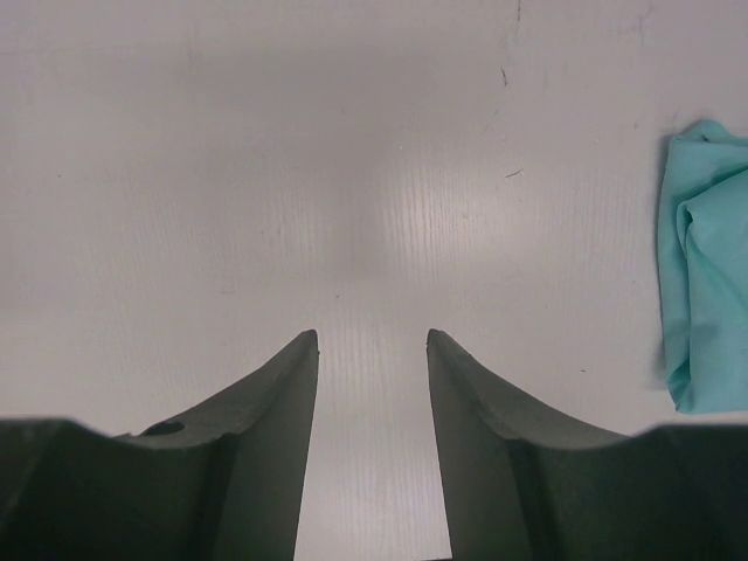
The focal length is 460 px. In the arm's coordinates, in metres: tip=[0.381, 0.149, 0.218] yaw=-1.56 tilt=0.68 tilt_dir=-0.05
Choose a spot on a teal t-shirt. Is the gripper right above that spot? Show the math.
Teal t-shirt: at (707, 269)
Where the gripper would land: (358, 253)
Offset right in the image ~ 0.253 m
Offset up in the image ~ -0.010 m
Image right, in the arm's axes = (cos(yaw), sin(yaw)) = (cos(-1.56), sin(-1.56)) = (0.011, -1.000)
Image up, in the arm's axes = (-sin(yaw), cos(yaw)) = (1.000, 0.011)
Move = offset right * image right + offset up * image up = 0.253 * (0.011, -1.000) + (-0.010) * (1.000, 0.011) = (-0.007, -0.253) m
New position = tip + move = (0.381, 0.149) + (-0.007, -0.253) = (0.374, -0.104) m
Distance to move = sqrt((-0.007)**2 + (-0.253)**2) = 0.253 m
Lined up (within 0.02 m)? 0.253 >= 0.02, so no
